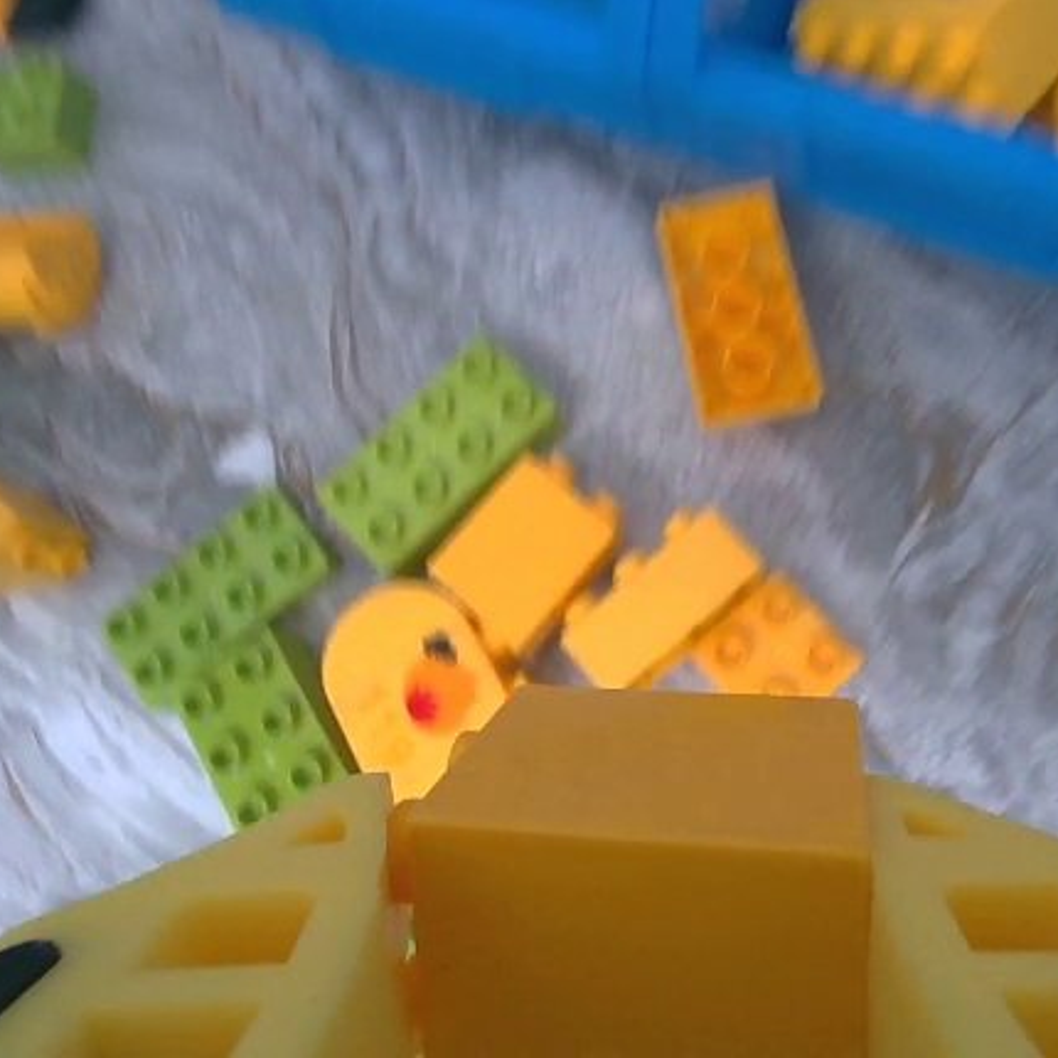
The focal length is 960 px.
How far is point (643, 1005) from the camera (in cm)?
7.3
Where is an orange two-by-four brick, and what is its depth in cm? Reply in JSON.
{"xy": [746, 338], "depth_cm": 25.2}
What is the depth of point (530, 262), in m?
0.293
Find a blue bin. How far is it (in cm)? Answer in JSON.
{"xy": [616, 1], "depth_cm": 23.1}
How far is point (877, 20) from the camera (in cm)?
24.7
